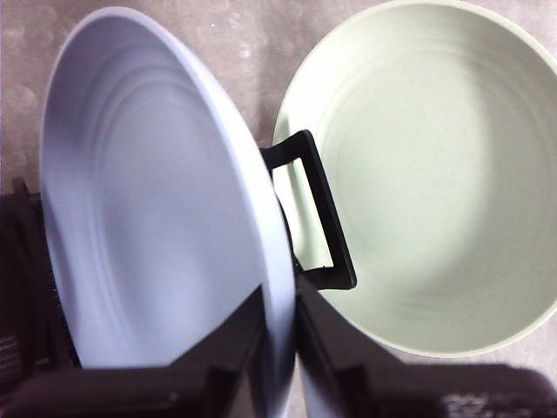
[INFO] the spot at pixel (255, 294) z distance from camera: 11.4 centimeters
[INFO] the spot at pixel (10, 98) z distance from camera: 25.3 centimeters
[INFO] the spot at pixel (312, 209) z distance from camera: 28.1 centimeters
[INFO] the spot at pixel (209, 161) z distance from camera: 14.9 centimeters
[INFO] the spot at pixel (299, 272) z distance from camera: 28.1 centimeters
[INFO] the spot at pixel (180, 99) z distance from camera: 15.1 centimeters
